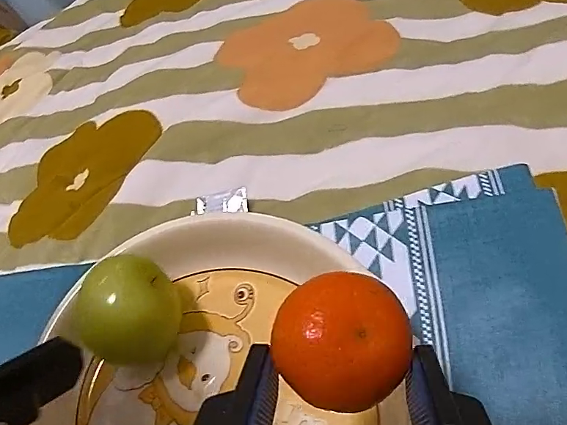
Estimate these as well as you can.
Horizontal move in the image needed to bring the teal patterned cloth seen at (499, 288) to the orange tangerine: left.
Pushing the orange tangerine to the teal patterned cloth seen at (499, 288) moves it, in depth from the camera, farther
